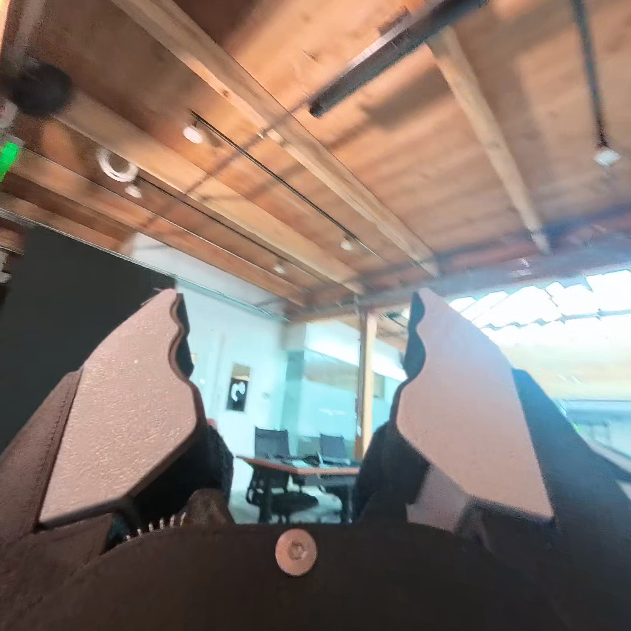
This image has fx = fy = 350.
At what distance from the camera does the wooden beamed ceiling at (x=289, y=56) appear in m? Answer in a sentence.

The wooden beamed ceiling at (x=289, y=56) sits 2.42 meters from the camera.

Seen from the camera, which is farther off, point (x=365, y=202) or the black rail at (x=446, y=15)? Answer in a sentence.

Between the black rail at (x=446, y=15) and point (x=365, y=202), the one that lies farther from the camera is point (x=365, y=202).

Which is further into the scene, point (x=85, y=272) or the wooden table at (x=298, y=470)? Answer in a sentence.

Between the wooden table at (x=298, y=470) and point (x=85, y=272), the one that lies farther from the camera is the wooden table at (x=298, y=470).

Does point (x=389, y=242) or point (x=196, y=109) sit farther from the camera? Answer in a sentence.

Out of point (x=389, y=242) and point (x=196, y=109), the one further from the camera is point (x=389, y=242).

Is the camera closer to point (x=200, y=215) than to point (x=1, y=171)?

No.

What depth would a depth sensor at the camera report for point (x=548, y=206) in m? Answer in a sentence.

The camera sees point (x=548, y=206) at a depth of 3.73 meters.

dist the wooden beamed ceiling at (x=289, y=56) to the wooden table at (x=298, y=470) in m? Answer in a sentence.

A straight line from the wooden beamed ceiling at (x=289, y=56) to the wooden table at (x=298, y=470) would be 2.92 meters long.

